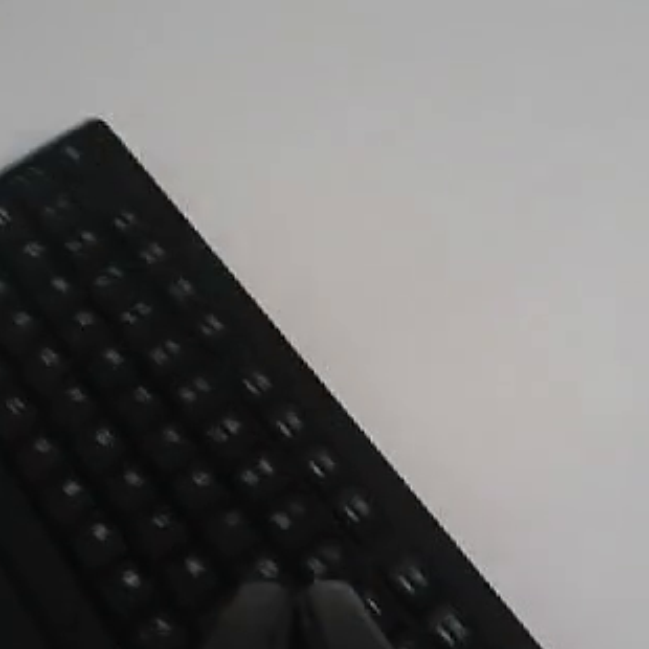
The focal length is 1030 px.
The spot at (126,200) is 1.9 centimeters above the work surface.
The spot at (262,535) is 2.3 centimeters above the work surface.
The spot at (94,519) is 2.1 centimeters above the work surface.
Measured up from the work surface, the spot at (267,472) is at 2.4 centimeters.
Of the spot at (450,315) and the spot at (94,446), the spot at (450,315) is lower.
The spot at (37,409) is 2.0 centimeters above the work surface.
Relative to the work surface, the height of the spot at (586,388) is 0.0 centimeters.
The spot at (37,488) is 2.0 centimeters above the work surface.
